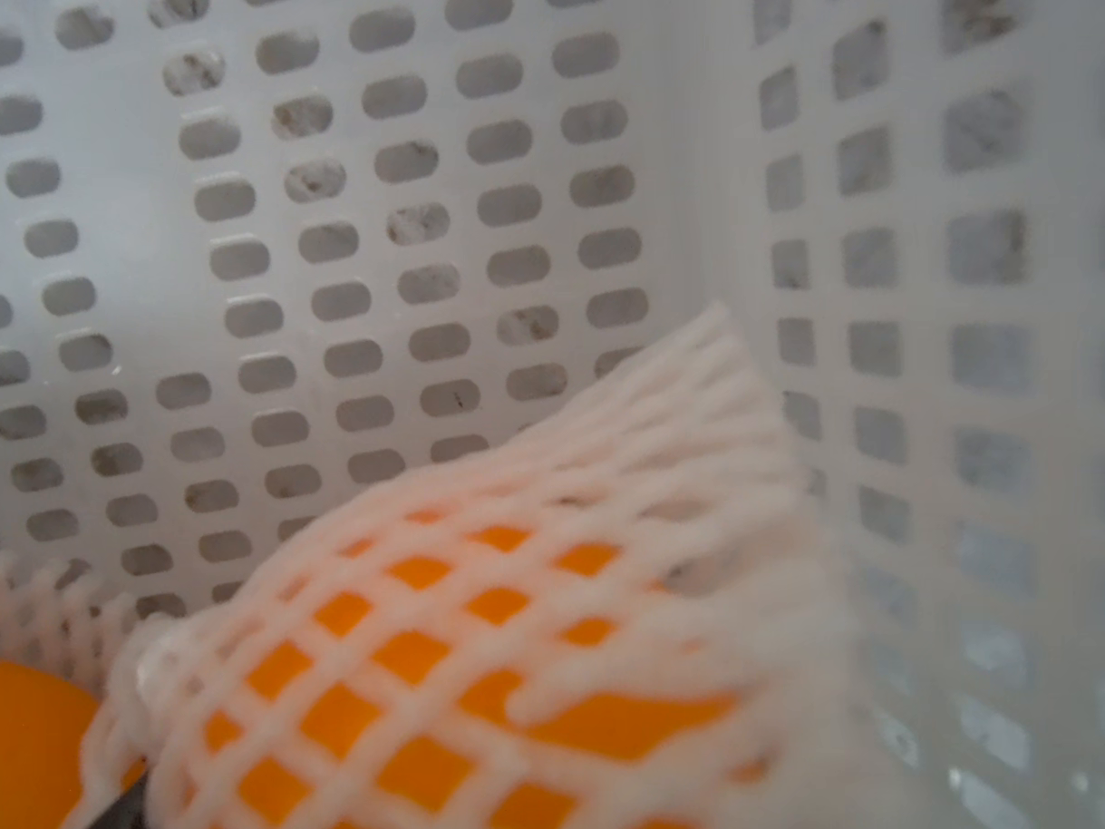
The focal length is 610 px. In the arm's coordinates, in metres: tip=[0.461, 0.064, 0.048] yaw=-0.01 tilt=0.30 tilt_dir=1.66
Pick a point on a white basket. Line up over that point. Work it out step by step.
White basket: pixel (964, 120)
Spot straight below the gripper: (491, 669)
Gap right in the image ≈ 0.047 m
Gap up in the image ≈ 0.083 m
Image right, in the arm's axes = (cos(yaw), sin(yaw)) = (cos(-0.01), sin(-0.01)) = (1.000, -0.010)
Image up, in the arm's axes = (-sin(yaw), cos(yaw)) = (0.010, 1.000)
Move = gap right * image right + gap up * image up = 0.047 * (1.000, -0.010) + 0.083 * (0.010, 1.000) = (0.048, 0.083) m
Goal = tip + move = (0.461, 0.064) + (0.048, 0.083) = (0.509, 0.147) m
Distance to move = sqrt(0.048^2 + 0.083^2) = 0.096 m
Lined up already (within 0.02 m)? 0.096 >= 0.02, so no
